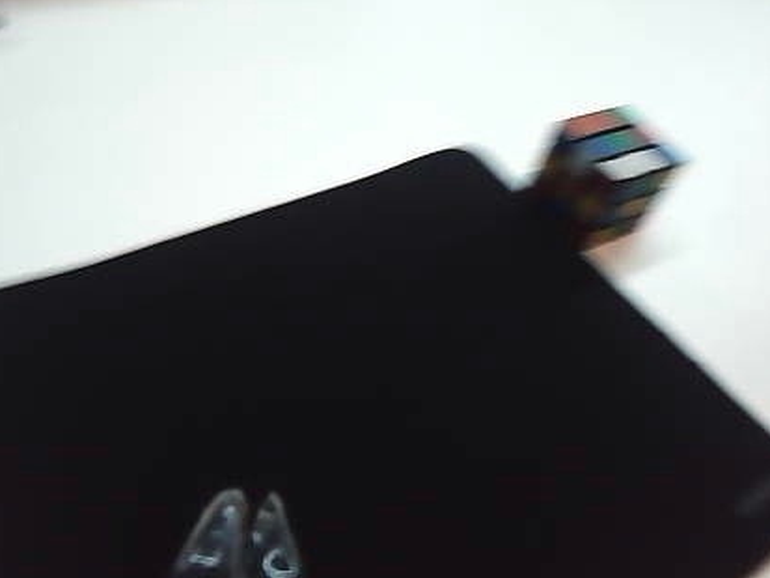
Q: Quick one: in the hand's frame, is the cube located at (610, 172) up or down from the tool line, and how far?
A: 14.4 centimetres down
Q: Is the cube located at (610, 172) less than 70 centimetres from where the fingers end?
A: Yes
